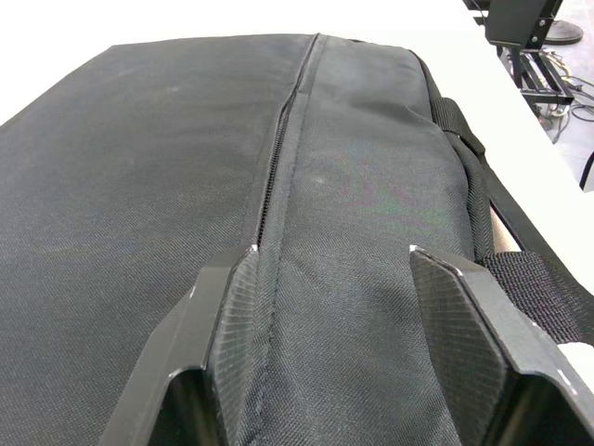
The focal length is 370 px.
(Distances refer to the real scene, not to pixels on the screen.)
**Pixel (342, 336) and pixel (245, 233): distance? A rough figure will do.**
0.05 metres

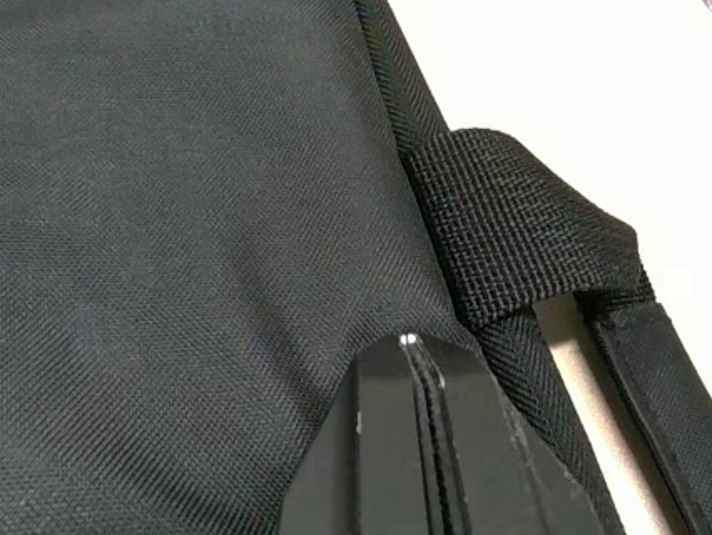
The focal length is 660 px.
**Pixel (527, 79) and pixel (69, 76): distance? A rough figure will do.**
0.10 metres

